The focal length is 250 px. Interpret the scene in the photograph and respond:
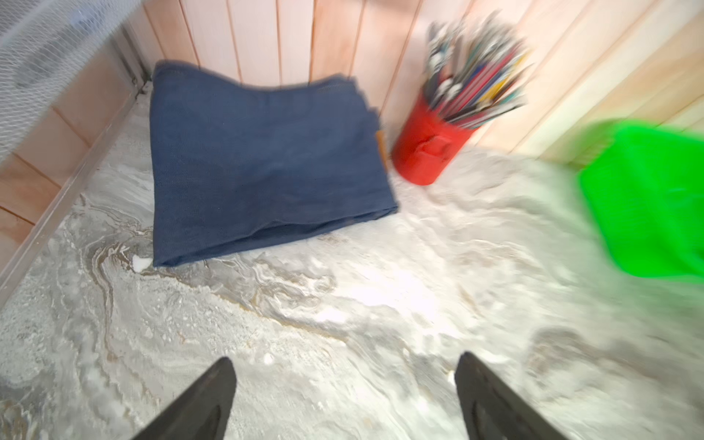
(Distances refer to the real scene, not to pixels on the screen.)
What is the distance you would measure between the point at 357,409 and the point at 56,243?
0.379 meters

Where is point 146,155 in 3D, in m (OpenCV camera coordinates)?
(-0.279, -0.095, 0.347)

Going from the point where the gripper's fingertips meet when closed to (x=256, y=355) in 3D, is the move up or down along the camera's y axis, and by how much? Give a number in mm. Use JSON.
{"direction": "down", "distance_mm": 79}

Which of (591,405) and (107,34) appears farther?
(591,405)

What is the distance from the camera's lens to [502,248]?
0.386m

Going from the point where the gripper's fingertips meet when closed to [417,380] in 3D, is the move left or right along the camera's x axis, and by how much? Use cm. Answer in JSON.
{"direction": "right", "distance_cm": 8.5}

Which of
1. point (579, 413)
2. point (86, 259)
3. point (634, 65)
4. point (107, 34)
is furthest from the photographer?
point (634, 65)

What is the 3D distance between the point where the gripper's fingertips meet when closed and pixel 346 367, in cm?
20.9

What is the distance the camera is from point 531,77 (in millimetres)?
394

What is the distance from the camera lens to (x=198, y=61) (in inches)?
16.37

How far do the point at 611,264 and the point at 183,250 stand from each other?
64.5 centimetres

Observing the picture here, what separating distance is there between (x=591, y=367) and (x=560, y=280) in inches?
4.38

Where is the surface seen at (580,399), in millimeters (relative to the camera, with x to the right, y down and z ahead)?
(302, 205, 313)

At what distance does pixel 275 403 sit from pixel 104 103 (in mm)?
488

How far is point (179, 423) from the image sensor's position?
6.4 centimetres

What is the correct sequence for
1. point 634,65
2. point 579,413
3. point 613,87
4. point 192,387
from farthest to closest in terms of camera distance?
point 613,87 > point 634,65 > point 579,413 > point 192,387

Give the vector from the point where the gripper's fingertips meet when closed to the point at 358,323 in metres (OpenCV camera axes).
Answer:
(0.018, 0.060, 0.207)

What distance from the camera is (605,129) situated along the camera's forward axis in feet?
1.496

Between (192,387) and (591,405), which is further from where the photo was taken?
(591,405)

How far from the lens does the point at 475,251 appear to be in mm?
374

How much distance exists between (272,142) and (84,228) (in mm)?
244

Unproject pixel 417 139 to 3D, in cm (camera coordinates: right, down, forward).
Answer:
(10.2, -11.5, 34.4)

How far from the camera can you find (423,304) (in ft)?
1.071

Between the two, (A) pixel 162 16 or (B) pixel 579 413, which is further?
(A) pixel 162 16

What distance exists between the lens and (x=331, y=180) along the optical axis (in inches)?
13.79

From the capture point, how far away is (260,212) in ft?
0.996

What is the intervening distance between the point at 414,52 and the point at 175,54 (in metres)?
0.390
